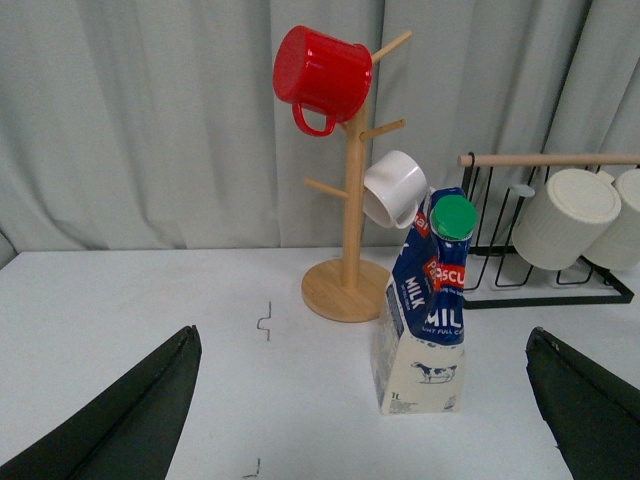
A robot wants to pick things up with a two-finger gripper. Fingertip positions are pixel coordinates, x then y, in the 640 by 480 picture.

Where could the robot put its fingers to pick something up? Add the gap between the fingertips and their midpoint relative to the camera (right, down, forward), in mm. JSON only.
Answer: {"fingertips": [[412, 208], [475, 259]], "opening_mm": 82, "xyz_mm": [91, -11, 301]}

